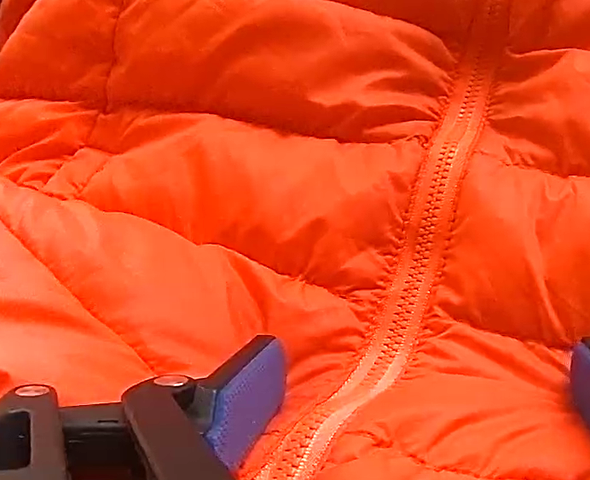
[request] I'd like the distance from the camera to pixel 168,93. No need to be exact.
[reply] Its depth is about 24 centimetres.
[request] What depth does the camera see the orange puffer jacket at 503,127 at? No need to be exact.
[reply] It's 20 centimetres away.
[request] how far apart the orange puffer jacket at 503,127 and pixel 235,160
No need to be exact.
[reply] Roughly 9 centimetres.
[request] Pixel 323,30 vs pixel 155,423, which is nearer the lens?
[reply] Pixel 155,423 is closer to the camera.
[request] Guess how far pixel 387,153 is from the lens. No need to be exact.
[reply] It's 21 centimetres away.
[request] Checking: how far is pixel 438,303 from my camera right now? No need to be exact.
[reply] About 18 centimetres.
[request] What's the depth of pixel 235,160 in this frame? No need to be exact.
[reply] Estimated at 21 centimetres.
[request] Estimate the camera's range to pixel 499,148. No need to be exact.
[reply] Looks like 20 centimetres.
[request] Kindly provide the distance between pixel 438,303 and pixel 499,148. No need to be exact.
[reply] Somewhere around 6 centimetres.
